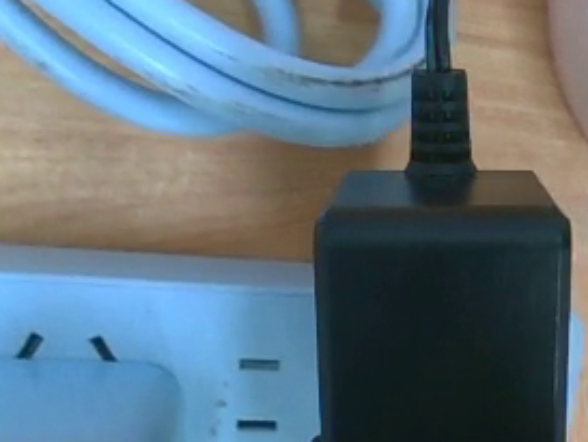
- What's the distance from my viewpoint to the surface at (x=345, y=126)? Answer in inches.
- 6.7 in
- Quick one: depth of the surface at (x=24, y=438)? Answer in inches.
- 5.8 in
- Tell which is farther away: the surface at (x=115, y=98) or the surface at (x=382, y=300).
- The surface at (x=115, y=98)
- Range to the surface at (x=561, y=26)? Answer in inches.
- 7.3 in
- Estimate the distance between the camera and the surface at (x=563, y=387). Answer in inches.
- 4.2 in
